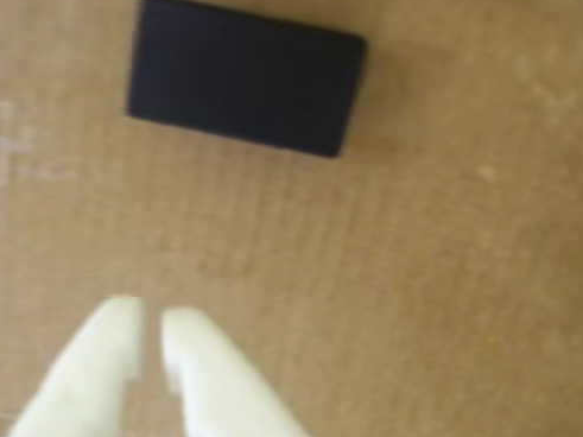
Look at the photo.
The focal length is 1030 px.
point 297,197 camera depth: 17.8 centimetres.
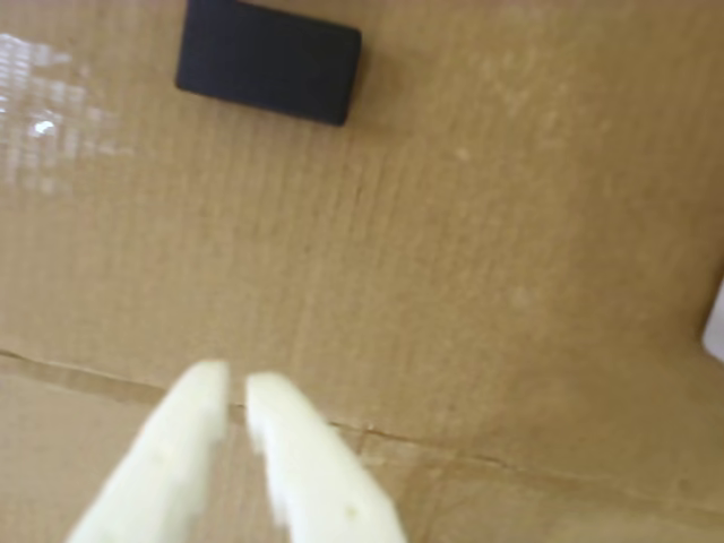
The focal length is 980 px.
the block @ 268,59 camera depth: 19.2 centimetres.
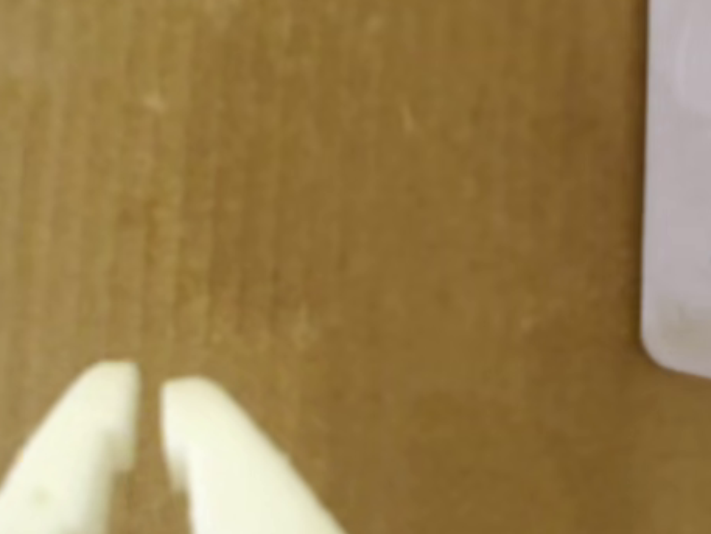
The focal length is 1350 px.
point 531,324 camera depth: 17.5 centimetres.
